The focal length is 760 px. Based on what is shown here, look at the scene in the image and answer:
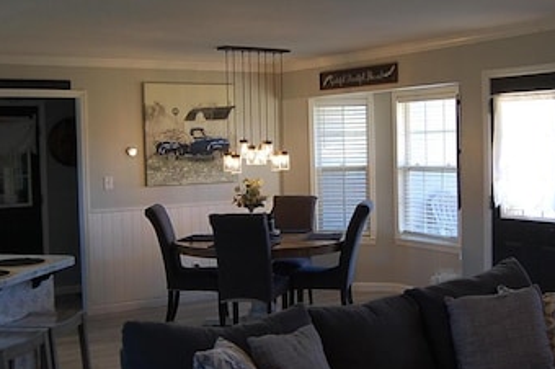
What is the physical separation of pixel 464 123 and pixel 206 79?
9.08 ft

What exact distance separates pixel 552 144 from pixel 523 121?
321 millimetres

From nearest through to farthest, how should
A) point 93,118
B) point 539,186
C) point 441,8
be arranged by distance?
point 441,8
point 539,186
point 93,118

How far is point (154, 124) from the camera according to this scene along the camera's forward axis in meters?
7.51

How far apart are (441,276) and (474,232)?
34.0 inches

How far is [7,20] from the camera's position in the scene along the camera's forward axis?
16.4ft

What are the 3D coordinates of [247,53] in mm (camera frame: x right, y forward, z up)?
(-288, 7239, 1258)

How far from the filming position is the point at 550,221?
223 inches

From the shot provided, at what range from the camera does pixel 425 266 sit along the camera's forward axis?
7272mm

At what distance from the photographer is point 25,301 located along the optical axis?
4716 mm

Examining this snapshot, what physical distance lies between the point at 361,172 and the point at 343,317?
4570 mm

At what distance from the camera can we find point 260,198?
6.34 m

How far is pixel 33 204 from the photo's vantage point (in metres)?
8.11

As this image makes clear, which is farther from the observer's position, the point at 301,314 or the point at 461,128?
the point at 461,128

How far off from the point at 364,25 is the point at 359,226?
159cm

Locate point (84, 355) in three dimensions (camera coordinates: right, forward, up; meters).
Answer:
(-1.15, 4.59, -1.01)

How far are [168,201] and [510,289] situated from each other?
4.49 meters

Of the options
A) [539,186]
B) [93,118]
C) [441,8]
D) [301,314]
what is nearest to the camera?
[301,314]

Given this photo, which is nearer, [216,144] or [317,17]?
[317,17]

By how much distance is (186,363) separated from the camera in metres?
2.78

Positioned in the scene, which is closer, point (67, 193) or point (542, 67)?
point (542, 67)

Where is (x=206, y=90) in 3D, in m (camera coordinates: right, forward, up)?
(-0.73, 7.77, 0.96)

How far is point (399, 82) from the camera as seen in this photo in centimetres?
689
